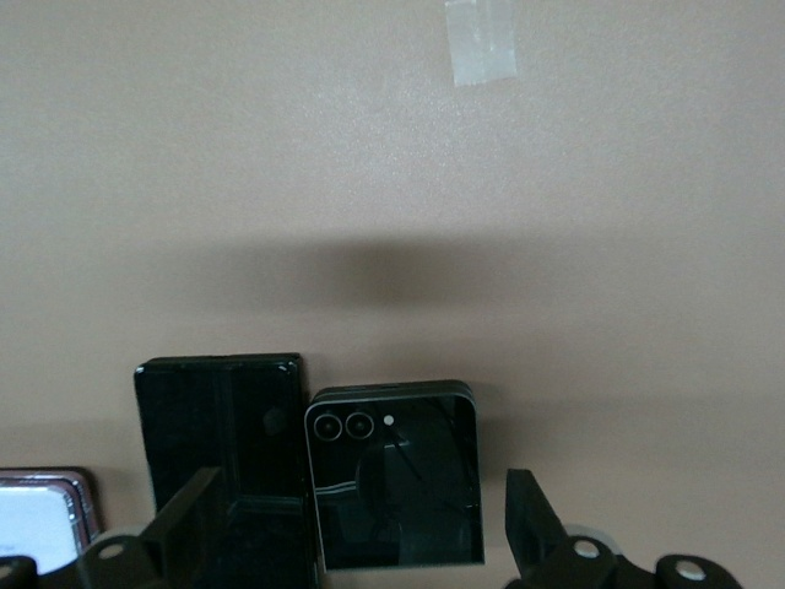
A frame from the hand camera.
From the camera's view, the space between the lavender-white phone located at (39,514) and the small near-square black phone located at (395,479) lies on which side of the small near-square black phone located at (395,479), left or right?
a) left
b) right
-> a) left
If you widened the canvas to add room next to the lavender-white phone located at (39,514) on the side away from the small near-square black phone located at (395,479), which edge would you extend, left or right?
a) left
b) right
-> a) left
